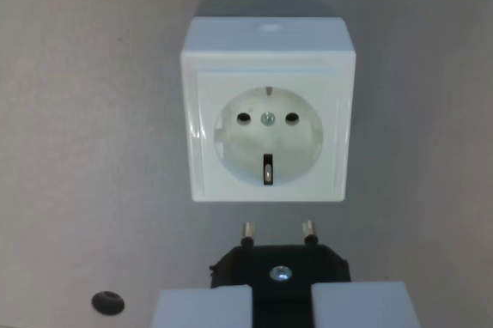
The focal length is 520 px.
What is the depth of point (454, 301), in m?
0.293
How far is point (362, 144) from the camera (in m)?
0.246
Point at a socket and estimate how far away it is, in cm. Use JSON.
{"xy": [268, 82], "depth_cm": 17.6}
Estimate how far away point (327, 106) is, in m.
0.183
